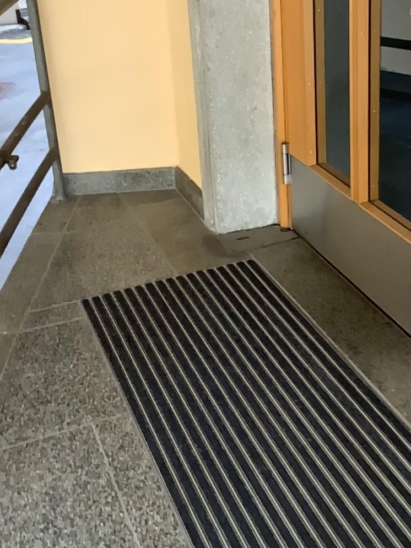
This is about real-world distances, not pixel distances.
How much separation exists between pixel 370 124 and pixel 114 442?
118 centimetres

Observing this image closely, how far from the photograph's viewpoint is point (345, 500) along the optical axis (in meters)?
2.11

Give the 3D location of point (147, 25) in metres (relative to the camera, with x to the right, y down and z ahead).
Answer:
(-0.24, -1.01, 3.52)

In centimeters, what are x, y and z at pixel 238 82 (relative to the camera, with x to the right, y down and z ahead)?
(12, -68, 310)

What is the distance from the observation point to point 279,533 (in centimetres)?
203

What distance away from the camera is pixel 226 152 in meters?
3.23

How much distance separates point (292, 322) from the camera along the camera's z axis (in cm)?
282

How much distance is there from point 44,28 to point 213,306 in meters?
1.42

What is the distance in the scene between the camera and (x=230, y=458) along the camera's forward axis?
2272 mm

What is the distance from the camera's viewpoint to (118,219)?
11.9 feet

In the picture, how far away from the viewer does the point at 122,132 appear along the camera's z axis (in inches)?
149

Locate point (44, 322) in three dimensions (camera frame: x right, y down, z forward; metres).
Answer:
(-0.53, 0.16, 2.95)

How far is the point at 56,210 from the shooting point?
371 centimetres

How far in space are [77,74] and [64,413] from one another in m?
1.70

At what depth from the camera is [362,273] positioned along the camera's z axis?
2881 mm
